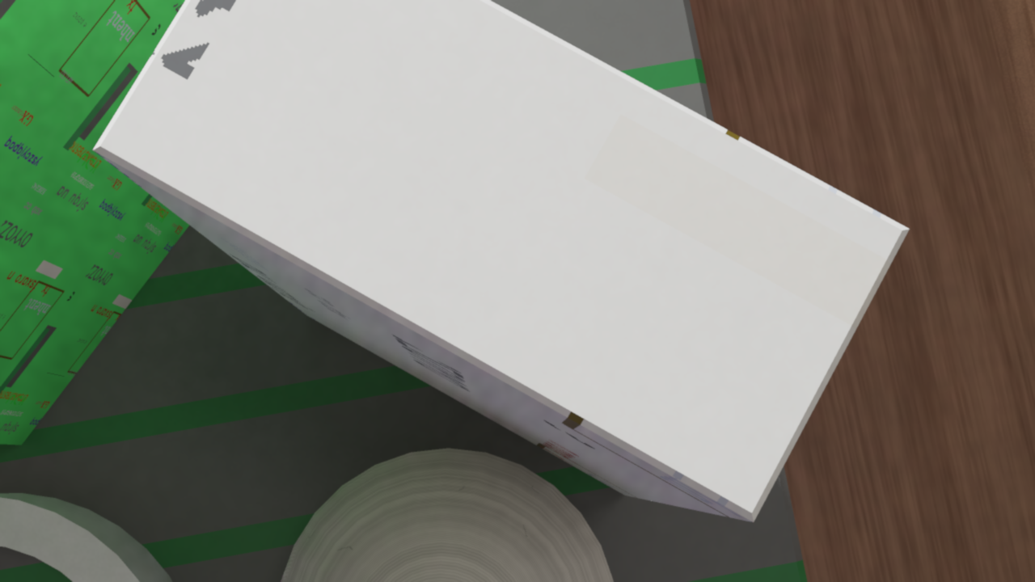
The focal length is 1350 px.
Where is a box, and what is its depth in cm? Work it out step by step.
Location: (514, 229)
Endpoints: (165, 34), (822, 392)
Apparent size = sqrt((822 - 165)^2 + (392 - 34)^2) = 748 px
Real size: about 8.7 cm
Distance from the camera = focal length * real size / apparent size = 1350 * 8.7 / 748 = 15.7 cm
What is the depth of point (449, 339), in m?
0.155
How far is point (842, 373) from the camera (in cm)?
112.8
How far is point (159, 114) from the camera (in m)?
0.158
